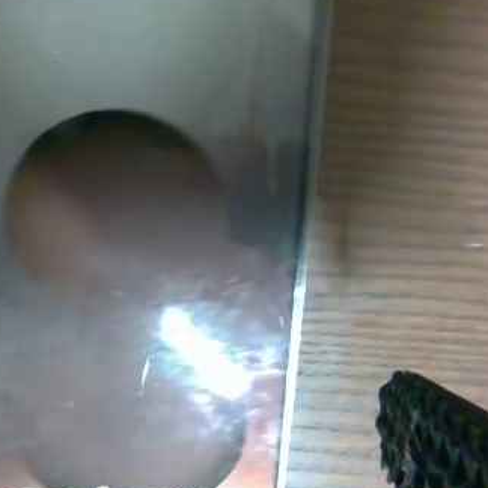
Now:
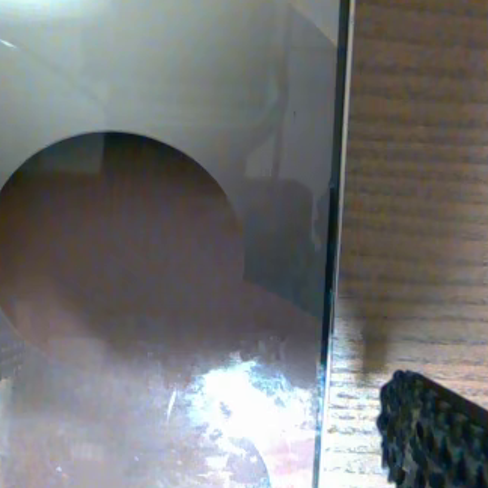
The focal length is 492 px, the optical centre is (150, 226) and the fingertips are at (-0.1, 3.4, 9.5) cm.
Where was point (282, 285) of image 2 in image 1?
[259, 244]
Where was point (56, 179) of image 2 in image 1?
[62, 153]
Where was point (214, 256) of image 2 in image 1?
[200, 221]
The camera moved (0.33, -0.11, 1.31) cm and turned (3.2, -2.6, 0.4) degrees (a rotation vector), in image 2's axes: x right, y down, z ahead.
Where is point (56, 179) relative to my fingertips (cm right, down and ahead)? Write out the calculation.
Same point in image 1: (62, 153)
Lens distortion: small
Corrected for the turn = (62, 153) rotated by (-3.2, 2.6, -0.4) degrees = (85, 182)
Parallax in x = 85 − 56 = 29 px
Pixels from centre = 85 − 150 = -65 px
Depth = (focal length × move right − pixels from centre × move ahead) ÷ parallax = (492 × 0.33 − (-65) × 1.31) ÷ 29 = (162.36 − (-85.15)) ÷ 29 = 247.51 ÷ 29 = 8.5 cm
Right of the camera = (x − centre x) × depth ÷ focal length = (56 − 150) × 8.5 ÷ 492 = -1.6 cm
Down from the camera = (y − centre y) × depth ÷ focal length = (179 − 226) × 8.5 ÷ 492 = -0.8 cm
From the fingertips = (right, down, depth) − fingertips = (-1.6, -0.8, 8.5) − (-0.1, 3.4, 9.5) = (-1.5, -4.2, -1.0) cm
Between the fingers? no
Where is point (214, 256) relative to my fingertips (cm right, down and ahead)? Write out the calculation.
Same point in image 1: (200, 221)
Lens distortion: small
Corrected for the turn = (200, 221) rotated by (-3.2, 2.6, -0.4) degrees = (223, 248)
Parallax in x = 223 − 214 = 9 px, too small to triangulate
Depth ≈ 9.2 cm
Right of the camera = (x − centre x) × depth ÷ focal length = (214 − 150) × 9.2 ÷ 492 = 1.2 cm
Down from the camera = (y − centre y) × depth ÷ focal length = (256 − 226) × 9.2 ÷ 492 = 0.6 cm
From the fingertips = (right, down, depth) − fingertips = (1.2, 0.6, 9.2) − (-0.1, 3.4, 9.5) = (1.3, -2.8, -0.3) cm
Between the fingers? no
